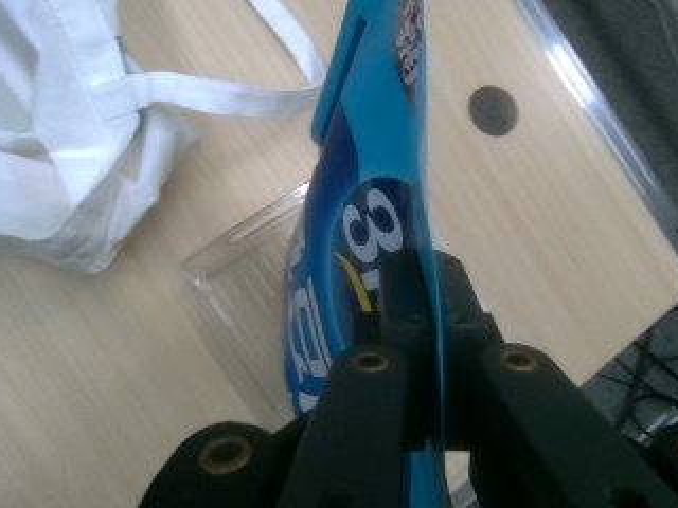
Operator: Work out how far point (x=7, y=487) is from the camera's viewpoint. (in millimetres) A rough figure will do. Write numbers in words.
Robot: three hundred thirty-two millimetres
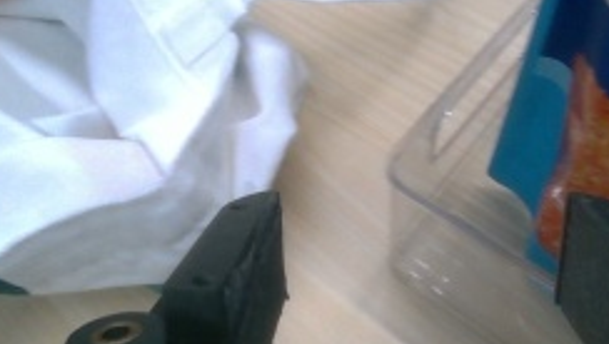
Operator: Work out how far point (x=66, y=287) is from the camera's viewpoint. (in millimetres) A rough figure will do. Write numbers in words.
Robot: two hundred sixteen millimetres
